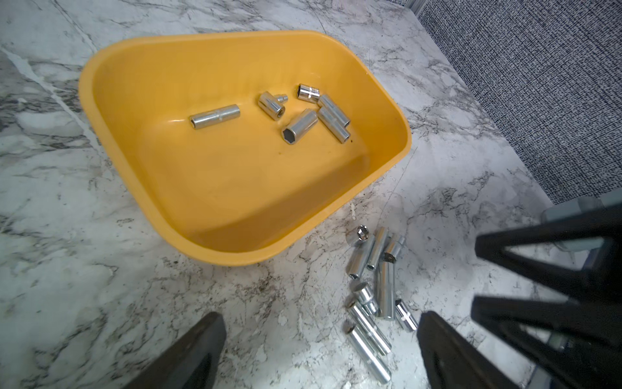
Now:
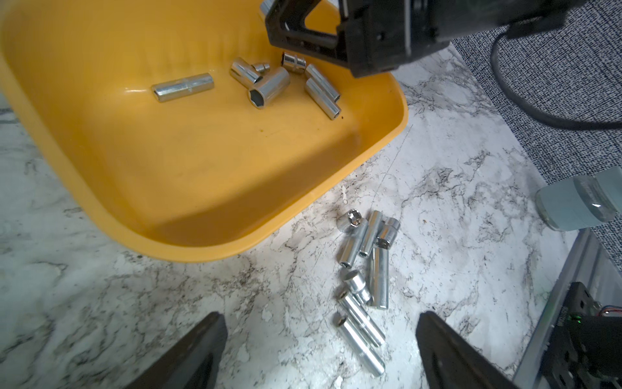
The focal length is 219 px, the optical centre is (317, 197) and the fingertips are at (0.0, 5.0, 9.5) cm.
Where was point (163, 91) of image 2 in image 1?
[198, 120]
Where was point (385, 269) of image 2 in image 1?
[391, 282]
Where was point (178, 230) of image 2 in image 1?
[209, 238]
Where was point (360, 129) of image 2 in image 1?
[368, 151]
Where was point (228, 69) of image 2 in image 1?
[254, 100]
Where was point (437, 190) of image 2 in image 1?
[441, 208]
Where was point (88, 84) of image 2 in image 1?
[141, 116]
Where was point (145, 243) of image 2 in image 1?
[189, 246]
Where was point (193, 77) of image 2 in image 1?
[223, 108]
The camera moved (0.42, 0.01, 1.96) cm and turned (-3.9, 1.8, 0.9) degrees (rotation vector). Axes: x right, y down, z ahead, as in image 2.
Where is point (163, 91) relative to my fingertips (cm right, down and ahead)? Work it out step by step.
Same point in image 1: (198, 120)
Lens distortion: small
With the camera's turn undone = (198, 120) rotated by (3.9, -1.8, -0.9) degrees = (184, 103)
Disparity in x = 184 − 163 = 21 px
Pixels from centre = 184 − 317 = -133 px
Depth = (focal length × move right − pixels from centre × move ahead) ÷ disparity = (219 × 0.42 − (-133) × 1.96) ÷ 21 = (91.98 − (-260.68)) ÷ 21 = 352.66 ÷ 21 = 16.8 cm
Right of the camera ≈ -11.9 cm
Down from the camera ≈ -7.6 cm
From the fingertips = (right, down, depth) − fingertips = (-11.9, -7.6, 16.8) − (0.0, 5.0, 9.5) = (-11.9, -12.6, 7.3) cm
Between the fingers? no
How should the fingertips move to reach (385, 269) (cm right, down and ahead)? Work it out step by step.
Same point in image 1: (391, 282)
Lens distortion: small
With the camera's turn undone = (391, 282) rotated by (3.9, -1.8, -0.9) degrees = (383, 263)
Disparity in y = 263 − 269 = -6 px, too small to triangulate
Depth ≈ 18.8 cm
Right of the camera ≈ 5.8 cm
Down from the camera ≈ 5.8 cm
From the fingertips = (right, down, depth) − fingertips = (5.8, 5.8, 18.8) − (0.0, 5.0, 9.5) = (5.8, 0.8, 9.3) cm
Between the fingers? no
